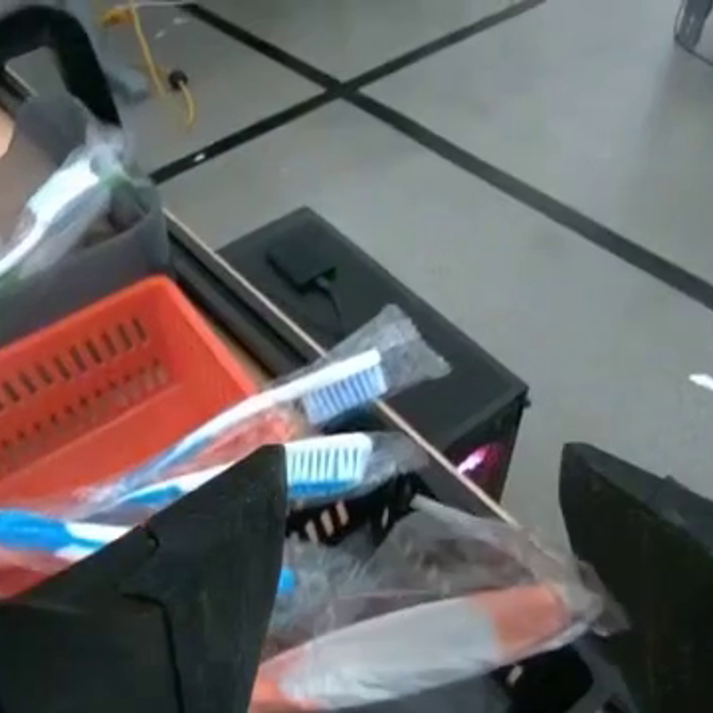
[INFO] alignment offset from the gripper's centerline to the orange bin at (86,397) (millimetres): left 129, then down 57
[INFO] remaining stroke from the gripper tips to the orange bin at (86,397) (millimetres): 157
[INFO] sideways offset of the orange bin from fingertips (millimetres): left 129
